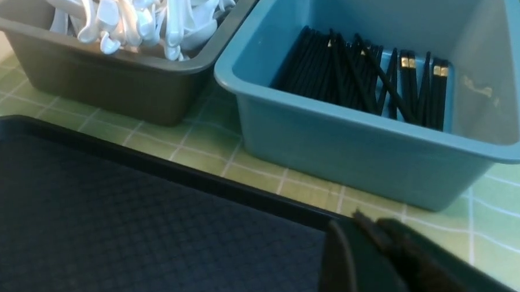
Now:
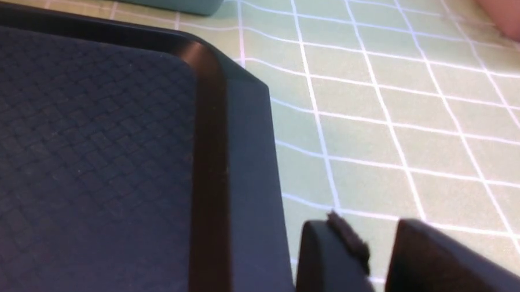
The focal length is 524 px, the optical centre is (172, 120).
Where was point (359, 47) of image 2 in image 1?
out of view
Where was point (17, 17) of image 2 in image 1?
[258, 200]
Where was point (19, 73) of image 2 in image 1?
[256, 257]
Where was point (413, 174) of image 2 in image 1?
out of view
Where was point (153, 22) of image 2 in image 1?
[379, 212]
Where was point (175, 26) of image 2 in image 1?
[401, 219]
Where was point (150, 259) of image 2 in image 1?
out of view
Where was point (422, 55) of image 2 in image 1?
out of view
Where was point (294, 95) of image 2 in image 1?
out of view
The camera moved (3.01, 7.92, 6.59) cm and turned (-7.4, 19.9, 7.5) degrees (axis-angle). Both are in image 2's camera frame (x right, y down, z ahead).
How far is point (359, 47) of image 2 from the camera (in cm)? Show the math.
Match in image 1: out of view, so can't triangulate
Estimated depth ≈ 40.9 cm
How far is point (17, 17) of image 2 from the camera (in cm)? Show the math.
Match in image 1: (258, 200)
Lens distortion: small
Without the rotation = (258, 200) rotated by (7.4, -19.9, -7.5) degrees = (80, 131)
Shift in y = 131 − 17 = 114 px
Pixels from centre = 131 − 120 = 11 px
Depth = (focal length × move down − pixels from centre × move ahead) / shift = (524 × 7.92 − 11 × 6.59) / 114 = (4150.08 − 72.49) / 114 = 4077.59 / 114 = 35.8 cm
